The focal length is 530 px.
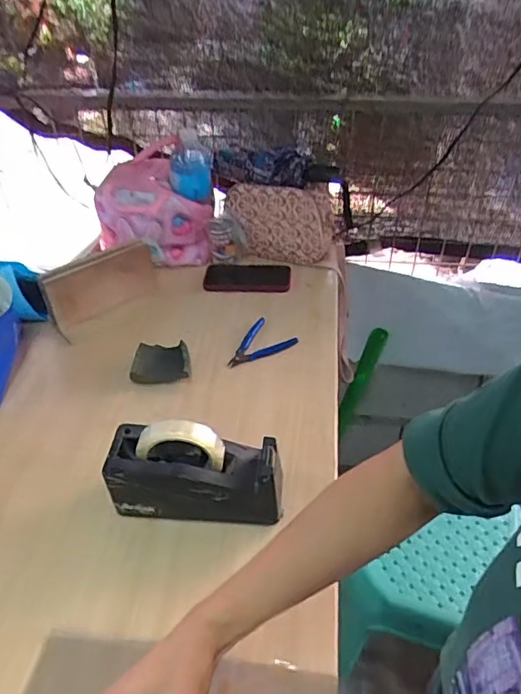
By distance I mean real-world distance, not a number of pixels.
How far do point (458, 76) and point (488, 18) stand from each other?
116 millimetres

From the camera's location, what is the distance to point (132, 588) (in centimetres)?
63.7

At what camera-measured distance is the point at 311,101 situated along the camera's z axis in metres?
1.078

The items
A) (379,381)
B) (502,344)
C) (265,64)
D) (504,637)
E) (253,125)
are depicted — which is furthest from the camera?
(379,381)

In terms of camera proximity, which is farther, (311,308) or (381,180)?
(381,180)

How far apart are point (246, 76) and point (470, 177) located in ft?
1.798

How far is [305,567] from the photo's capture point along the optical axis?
440 millimetres

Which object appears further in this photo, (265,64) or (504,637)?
(265,64)

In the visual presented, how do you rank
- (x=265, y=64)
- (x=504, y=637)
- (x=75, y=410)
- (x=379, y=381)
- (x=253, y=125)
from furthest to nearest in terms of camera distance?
(x=379, y=381) > (x=253, y=125) > (x=265, y=64) > (x=75, y=410) > (x=504, y=637)

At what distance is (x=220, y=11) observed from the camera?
0.932 metres

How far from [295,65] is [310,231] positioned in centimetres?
32.8

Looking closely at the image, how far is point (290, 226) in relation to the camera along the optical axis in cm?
111.7

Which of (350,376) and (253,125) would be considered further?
(350,376)

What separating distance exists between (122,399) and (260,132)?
2.185ft

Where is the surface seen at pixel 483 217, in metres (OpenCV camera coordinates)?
(0.528, -0.306, 1.242)

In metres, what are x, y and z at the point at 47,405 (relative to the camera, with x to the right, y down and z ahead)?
(-0.343, 0.095, 0.849)

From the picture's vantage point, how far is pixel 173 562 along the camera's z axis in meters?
0.652

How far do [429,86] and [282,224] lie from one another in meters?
0.402

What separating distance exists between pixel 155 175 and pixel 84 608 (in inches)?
32.73

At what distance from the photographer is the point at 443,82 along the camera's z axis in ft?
3.577

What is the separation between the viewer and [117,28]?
3.104ft

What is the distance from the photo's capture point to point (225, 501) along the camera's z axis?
2.094 ft

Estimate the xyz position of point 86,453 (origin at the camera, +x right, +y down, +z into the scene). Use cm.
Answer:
(-26.1, 16.0, 79.3)
